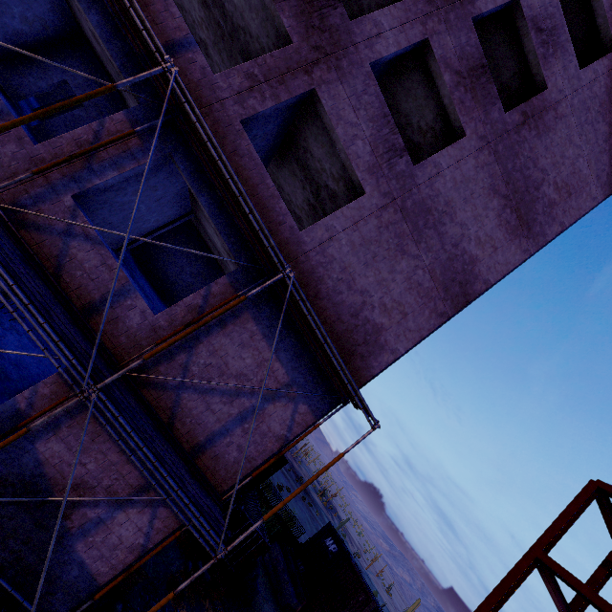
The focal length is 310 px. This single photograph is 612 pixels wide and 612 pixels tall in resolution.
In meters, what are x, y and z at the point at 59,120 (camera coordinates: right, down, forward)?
(-10.16, -7.63, 12.62)

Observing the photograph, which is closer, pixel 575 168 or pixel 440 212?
pixel 440 212

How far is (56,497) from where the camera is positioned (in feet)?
20.8

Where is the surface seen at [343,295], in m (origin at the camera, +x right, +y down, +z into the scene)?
(1.03, -0.27, 8.34)

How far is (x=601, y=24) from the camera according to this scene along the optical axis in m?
11.2

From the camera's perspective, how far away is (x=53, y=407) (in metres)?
6.17

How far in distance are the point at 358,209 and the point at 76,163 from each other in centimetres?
648

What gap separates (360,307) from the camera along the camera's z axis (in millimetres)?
8531

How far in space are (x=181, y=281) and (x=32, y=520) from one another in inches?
522

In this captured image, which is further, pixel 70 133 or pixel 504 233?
pixel 504 233

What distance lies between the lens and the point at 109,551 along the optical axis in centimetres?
687

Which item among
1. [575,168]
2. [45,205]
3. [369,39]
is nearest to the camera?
[45,205]

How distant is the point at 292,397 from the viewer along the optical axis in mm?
8039

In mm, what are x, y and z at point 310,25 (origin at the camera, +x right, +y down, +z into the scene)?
(108, -7011, 7645)

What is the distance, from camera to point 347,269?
834 centimetres

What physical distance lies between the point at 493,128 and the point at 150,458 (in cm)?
1275

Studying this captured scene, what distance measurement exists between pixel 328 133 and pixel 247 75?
110 inches

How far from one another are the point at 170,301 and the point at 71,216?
40.1 feet

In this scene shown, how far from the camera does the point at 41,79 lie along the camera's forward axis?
1236 cm

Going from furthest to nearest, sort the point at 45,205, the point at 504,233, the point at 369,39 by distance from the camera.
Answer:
1. the point at 504,233
2. the point at 369,39
3. the point at 45,205

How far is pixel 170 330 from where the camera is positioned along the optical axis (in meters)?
7.02

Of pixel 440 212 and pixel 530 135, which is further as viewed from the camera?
pixel 530 135

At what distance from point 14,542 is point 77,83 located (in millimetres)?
15930
